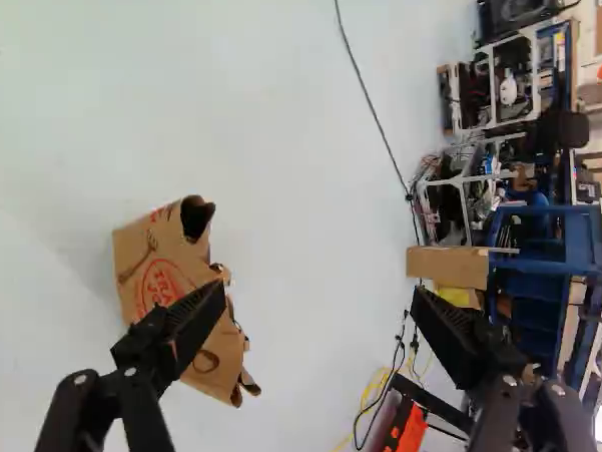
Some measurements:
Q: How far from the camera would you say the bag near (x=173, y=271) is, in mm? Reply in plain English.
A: From the viewpoint of this photo, the bag near (x=173, y=271) is 436 millimetres away.
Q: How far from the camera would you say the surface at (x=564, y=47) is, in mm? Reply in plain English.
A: From the viewpoint of this photo, the surface at (x=564, y=47) is 2246 millimetres away.
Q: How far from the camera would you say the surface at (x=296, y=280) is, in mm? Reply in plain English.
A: From the viewpoint of this photo, the surface at (x=296, y=280) is 934 millimetres away.
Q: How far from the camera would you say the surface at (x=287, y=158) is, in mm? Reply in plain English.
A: From the viewpoint of this photo, the surface at (x=287, y=158) is 904 millimetres away.
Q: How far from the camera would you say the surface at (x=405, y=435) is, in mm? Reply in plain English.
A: From the viewpoint of this photo, the surface at (x=405, y=435) is 1270 millimetres away.
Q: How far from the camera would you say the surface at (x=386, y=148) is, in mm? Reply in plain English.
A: From the viewpoint of this photo, the surface at (x=386, y=148) is 1383 millimetres away.
